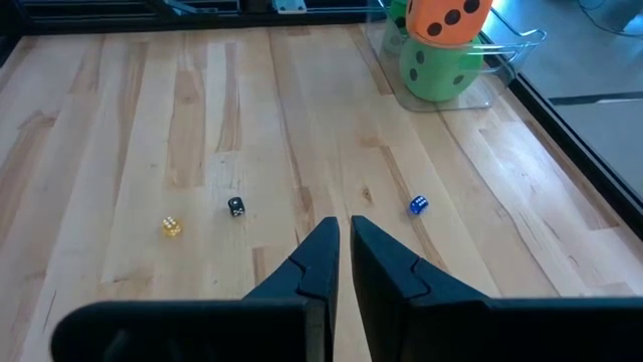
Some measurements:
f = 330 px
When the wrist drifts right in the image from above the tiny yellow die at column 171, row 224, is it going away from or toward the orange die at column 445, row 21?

toward

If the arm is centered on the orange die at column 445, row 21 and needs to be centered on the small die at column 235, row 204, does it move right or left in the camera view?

left

